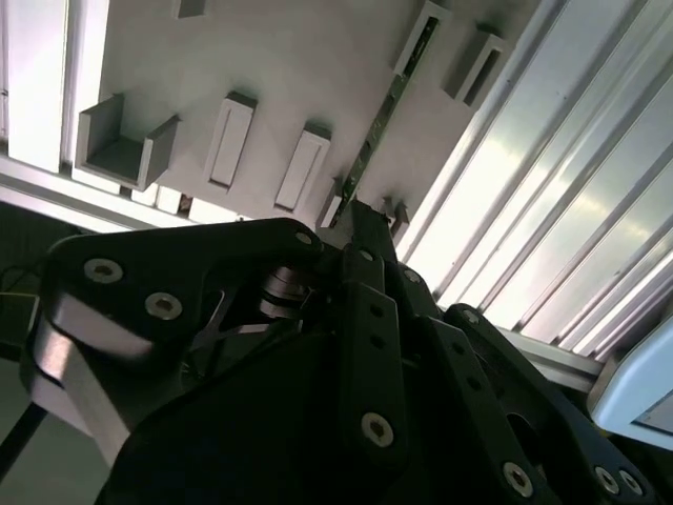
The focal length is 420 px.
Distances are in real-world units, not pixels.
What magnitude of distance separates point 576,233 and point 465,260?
0.079m

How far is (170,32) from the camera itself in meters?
0.223

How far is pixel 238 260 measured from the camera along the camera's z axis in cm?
9.7

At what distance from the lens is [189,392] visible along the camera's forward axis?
0.220ft

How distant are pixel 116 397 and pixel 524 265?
30.2 cm

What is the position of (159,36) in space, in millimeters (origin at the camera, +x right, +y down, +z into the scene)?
(-95, -116, 224)

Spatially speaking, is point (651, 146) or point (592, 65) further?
point (651, 146)

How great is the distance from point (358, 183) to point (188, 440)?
21.8 cm

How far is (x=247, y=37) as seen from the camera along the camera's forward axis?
224 millimetres

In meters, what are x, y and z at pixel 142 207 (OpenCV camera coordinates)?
(-0.134, -0.029, 0.288)

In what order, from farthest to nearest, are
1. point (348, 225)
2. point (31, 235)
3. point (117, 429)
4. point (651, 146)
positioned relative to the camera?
point (31, 235)
point (651, 146)
point (348, 225)
point (117, 429)

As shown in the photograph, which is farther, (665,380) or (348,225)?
(665,380)

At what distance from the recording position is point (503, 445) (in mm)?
71

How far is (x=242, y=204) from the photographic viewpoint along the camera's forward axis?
27.8cm

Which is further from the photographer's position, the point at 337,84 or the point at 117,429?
the point at 337,84

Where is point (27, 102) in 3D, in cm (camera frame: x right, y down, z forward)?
(-18.8, -9.0, 25.2)

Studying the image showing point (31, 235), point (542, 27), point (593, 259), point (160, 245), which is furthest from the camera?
point (31, 235)

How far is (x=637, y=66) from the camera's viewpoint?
0.778ft

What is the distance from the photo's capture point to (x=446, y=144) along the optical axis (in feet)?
0.839

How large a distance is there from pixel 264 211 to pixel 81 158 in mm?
109

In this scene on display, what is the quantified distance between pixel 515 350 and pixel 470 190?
7.12 inches

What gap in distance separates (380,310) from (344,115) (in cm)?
17.6

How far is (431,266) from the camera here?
31.4cm
